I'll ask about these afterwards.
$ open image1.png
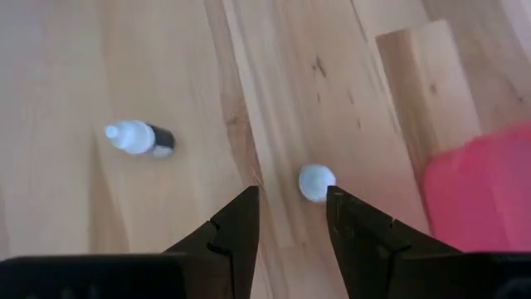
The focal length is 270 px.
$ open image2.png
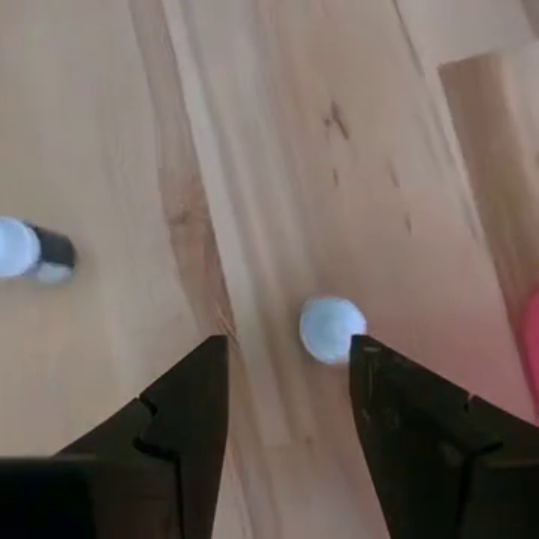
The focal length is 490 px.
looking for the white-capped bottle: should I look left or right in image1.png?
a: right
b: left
b
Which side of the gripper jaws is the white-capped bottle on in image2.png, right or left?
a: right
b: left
b
